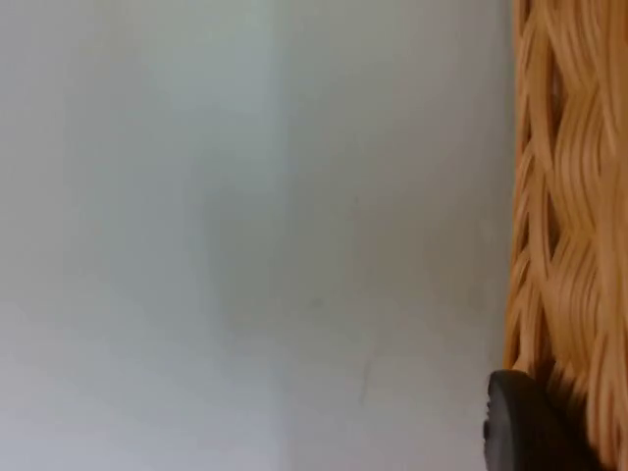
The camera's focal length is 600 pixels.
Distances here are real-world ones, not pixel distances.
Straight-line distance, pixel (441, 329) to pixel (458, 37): 0.08 m.
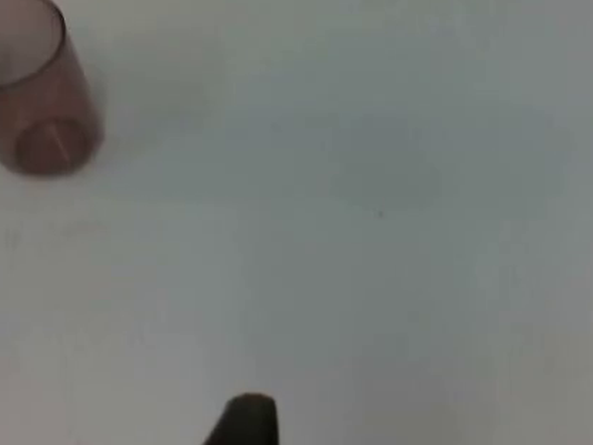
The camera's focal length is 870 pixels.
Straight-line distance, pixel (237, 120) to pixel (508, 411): 0.24 m.
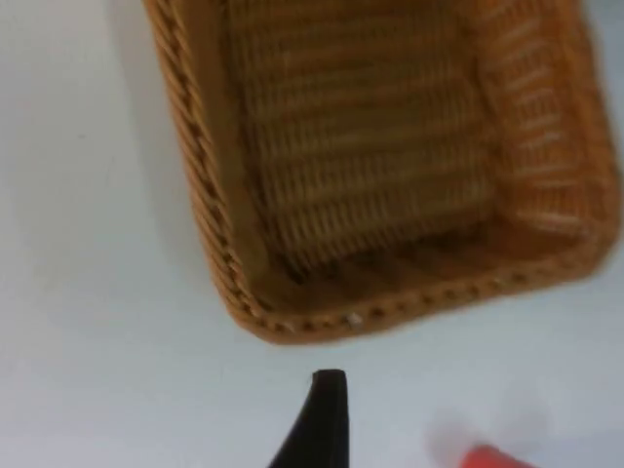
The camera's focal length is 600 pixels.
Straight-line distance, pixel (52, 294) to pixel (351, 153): 0.17 m.
